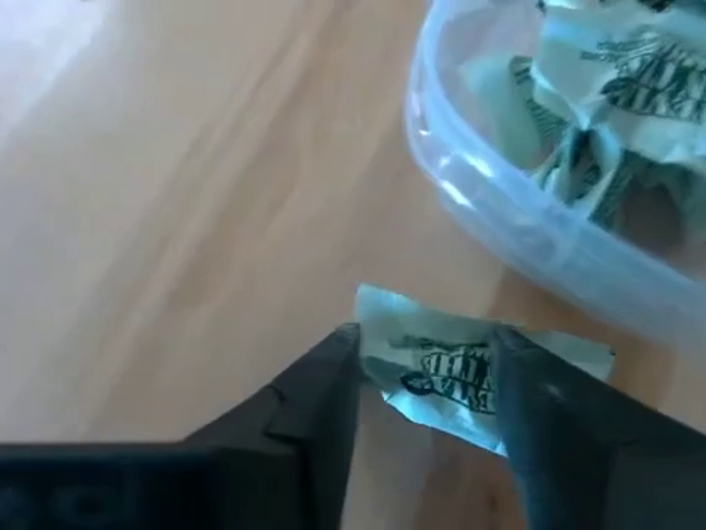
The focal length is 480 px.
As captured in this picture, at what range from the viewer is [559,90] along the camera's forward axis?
9.8 centimetres

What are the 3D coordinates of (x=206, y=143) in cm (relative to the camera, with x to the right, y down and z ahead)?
(-3.3, -2.8, 11.2)

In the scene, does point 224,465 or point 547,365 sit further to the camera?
point 547,365

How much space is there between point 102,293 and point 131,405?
24 mm

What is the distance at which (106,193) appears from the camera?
0.111 metres

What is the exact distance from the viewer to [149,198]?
0.110 meters

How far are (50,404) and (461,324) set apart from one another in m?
0.083

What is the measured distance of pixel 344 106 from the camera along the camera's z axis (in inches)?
4.38

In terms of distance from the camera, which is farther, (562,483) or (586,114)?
(586,114)

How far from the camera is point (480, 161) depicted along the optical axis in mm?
99

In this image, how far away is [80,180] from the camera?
4.43 inches

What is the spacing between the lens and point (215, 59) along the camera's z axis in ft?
0.384

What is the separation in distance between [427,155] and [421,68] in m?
0.022

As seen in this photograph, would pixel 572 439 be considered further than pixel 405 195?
No

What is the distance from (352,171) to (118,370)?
6.3 cm

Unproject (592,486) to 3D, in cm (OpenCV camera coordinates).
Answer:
(3.2, 3.0, 6.2)

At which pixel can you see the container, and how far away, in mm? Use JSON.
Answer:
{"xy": [503, 242], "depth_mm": 99}

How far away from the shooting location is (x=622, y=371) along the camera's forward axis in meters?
0.091
